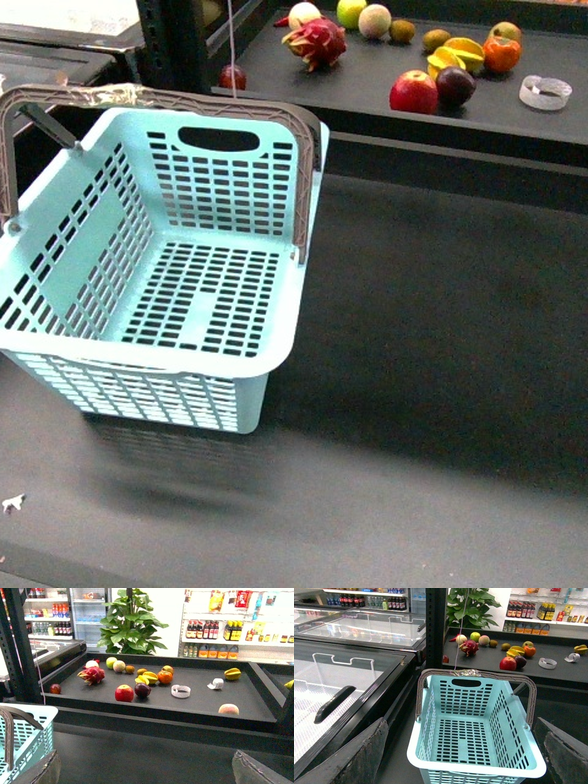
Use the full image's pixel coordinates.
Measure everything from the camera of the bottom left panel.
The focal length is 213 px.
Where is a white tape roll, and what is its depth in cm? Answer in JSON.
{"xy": [181, 690], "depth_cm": 113.9}
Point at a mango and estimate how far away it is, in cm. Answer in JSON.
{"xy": [229, 709], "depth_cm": 90.9}
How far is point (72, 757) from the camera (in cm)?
72.6
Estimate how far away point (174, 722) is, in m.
0.779
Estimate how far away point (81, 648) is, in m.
1.589
